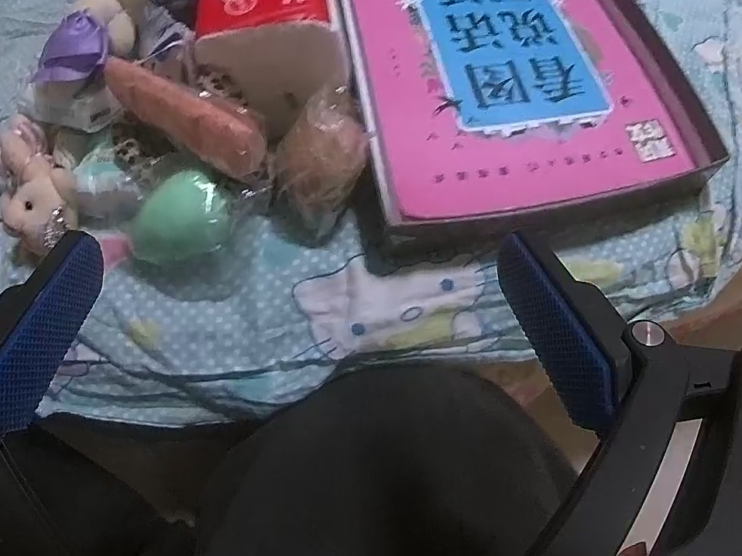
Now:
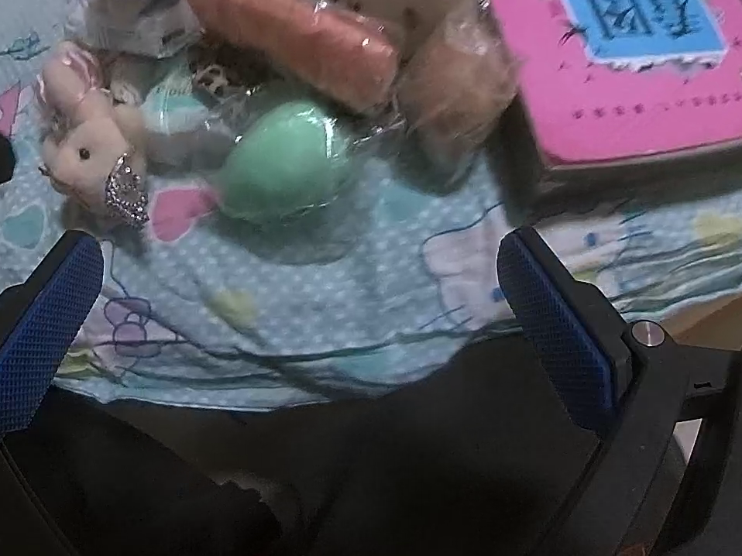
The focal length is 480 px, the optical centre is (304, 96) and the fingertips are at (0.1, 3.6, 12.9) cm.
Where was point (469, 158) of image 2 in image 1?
[333, 217]
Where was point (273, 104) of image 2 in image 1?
[173, 171]
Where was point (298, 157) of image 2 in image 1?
[185, 212]
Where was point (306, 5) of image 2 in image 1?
[191, 95]
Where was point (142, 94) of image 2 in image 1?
[77, 160]
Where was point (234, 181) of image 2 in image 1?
[140, 231]
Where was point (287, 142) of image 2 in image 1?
[178, 201]
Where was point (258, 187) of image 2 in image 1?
[157, 235]
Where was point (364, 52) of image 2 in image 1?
[231, 132]
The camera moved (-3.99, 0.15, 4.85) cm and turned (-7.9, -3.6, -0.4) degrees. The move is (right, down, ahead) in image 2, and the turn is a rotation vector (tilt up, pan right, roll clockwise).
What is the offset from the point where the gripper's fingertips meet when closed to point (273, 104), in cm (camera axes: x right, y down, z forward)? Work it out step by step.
Match in image 1: (173, 171)
Lens distortion: too large to triangulate
Depth by eye: about 19.0 cm
Right of the camera = (x - centre x) * depth / focal length = (273 - 304) * 19.0 / 480 = -1.2 cm
Down from the camera = (y - centre y) * depth / focal length = (104 - 96) * 19.0 / 480 = 0.3 cm
From the fingertips = (right, down, depth) - fingertips = (-1.2, 0.3, 19.0) - (0.1, 3.6, 12.9) = (-1.3, -3.3, 6.1) cm
Would closing now pinch that exact spot? no
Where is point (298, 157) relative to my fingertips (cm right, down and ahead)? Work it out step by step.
Match in image 1: (185, 212)
Lens distortion: too large to triangulate
Depth by eye: about 17.6 cm
Right of the camera = (x - centre x) * depth / focal length = (298 - 304) * 17.6 / 480 = -0.2 cm
Down from the camera = (y - centre y) * depth / focal length = (157 - 96) * 17.6 / 480 = 2.2 cm
From the fingertips = (right, down, depth) - fingertips = (-0.2, 2.2, 17.6) - (0.1, 3.6, 12.9) = (-0.3, -1.4, 4.7) cm
Would closing now pinch that exact spot? no
